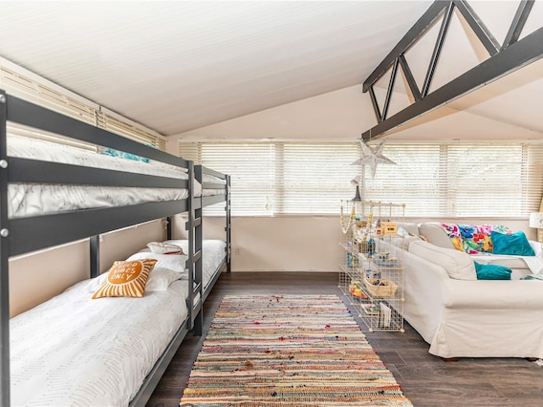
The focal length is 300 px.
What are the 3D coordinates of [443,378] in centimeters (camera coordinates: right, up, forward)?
(123, -126, 217)

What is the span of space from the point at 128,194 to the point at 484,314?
8.82 feet

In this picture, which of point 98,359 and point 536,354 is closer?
point 98,359

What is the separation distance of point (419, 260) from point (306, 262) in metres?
2.30

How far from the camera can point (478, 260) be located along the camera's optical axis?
153 inches

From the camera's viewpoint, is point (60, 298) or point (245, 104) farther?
point (245, 104)

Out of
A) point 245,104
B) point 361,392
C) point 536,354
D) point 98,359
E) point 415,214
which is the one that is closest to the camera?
point 98,359

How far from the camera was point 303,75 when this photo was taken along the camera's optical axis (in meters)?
3.58

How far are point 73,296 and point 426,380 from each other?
267cm

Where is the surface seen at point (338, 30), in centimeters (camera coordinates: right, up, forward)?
(58, 151, 260)

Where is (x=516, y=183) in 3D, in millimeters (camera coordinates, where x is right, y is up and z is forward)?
(3917, 314, 4863)

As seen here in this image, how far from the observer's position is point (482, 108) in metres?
4.54

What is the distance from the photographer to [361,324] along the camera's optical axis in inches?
118

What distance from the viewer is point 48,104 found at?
2.19 m

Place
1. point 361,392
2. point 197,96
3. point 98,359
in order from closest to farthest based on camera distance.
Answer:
point 98,359 < point 361,392 < point 197,96

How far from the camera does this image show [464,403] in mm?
1936

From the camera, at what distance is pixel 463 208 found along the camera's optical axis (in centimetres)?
489

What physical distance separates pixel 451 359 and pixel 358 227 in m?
1.63

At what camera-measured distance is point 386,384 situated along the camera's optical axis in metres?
2.06

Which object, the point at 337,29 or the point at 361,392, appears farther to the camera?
the point at 337,29

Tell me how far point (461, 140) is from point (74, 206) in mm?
5413

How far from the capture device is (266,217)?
4.84 meters

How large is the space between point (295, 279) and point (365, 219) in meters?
1.37
